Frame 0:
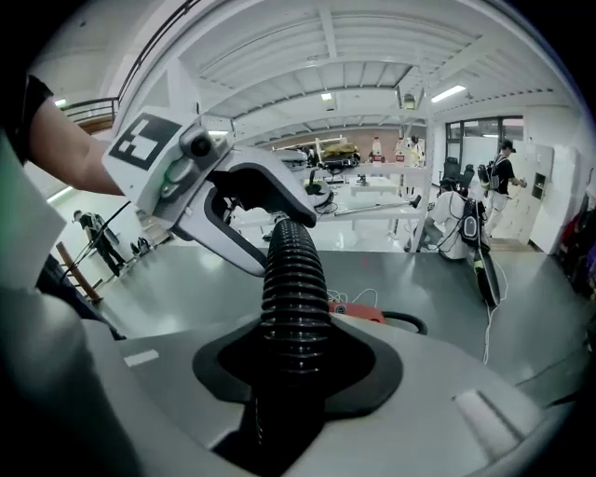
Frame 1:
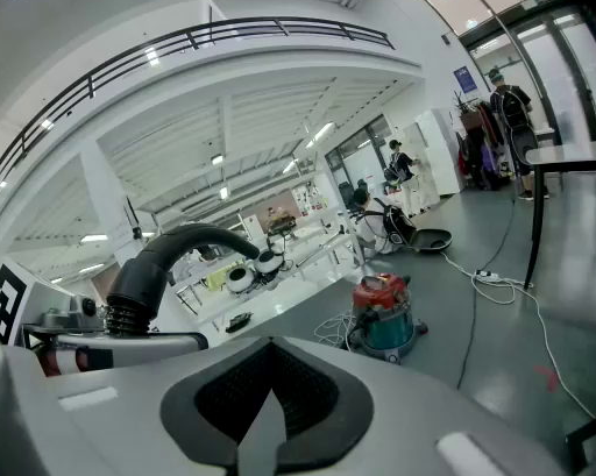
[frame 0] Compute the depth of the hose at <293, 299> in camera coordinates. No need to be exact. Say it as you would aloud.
three inches
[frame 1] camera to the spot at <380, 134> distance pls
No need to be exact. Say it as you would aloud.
one hundred eighty-one inches
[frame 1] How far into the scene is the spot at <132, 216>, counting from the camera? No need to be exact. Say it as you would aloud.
forty-five inches
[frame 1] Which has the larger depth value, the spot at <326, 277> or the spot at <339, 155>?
the spot at <339, 155>
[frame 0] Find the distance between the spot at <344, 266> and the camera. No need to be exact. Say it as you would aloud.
forty-five inches
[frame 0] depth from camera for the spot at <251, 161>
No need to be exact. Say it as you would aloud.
four inches
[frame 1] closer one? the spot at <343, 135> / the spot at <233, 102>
the spot at <233, 102>
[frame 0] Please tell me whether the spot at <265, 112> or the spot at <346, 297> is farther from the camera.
the spot at <265, 112>
